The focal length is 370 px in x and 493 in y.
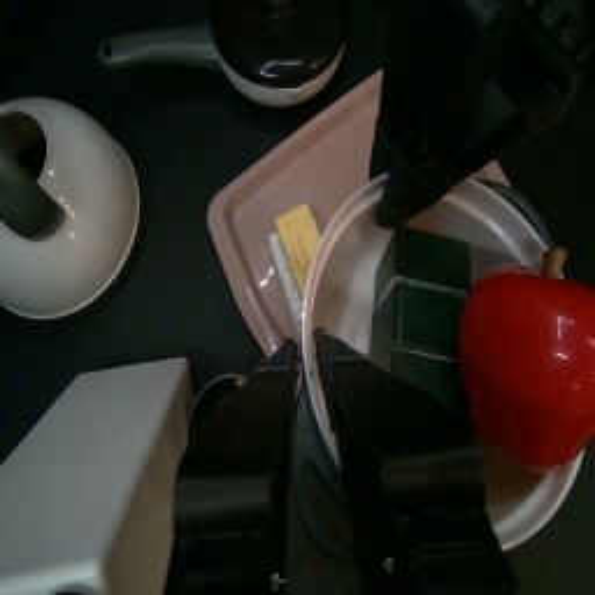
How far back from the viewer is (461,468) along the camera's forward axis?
7.1 centimetres

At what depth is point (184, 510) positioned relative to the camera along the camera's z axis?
0.226ft

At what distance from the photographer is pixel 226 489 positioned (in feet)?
0.23

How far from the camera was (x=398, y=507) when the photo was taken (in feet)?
0.23

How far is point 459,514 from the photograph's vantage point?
0.232ft

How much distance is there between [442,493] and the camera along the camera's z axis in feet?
0.23

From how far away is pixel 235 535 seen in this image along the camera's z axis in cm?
6.9

